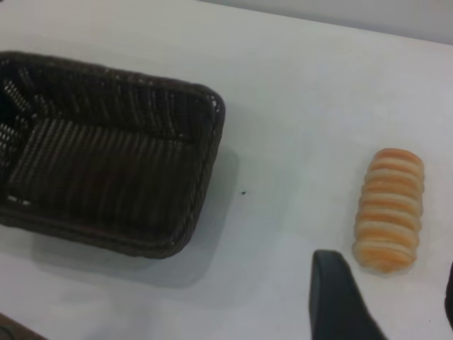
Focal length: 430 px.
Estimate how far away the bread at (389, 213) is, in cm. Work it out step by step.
True span ≈ 13.8 cm
Opposite edges: (381, 272), (398, 149)
Span in the image = √((398 − 381)² + (272 − 149)²) = 124 px
Distance = focal length × true span / span in the image = 430 × 13.8 / 124 = 47.9 cm
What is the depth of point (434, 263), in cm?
45.2
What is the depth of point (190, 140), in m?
0.563
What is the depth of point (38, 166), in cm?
57.0
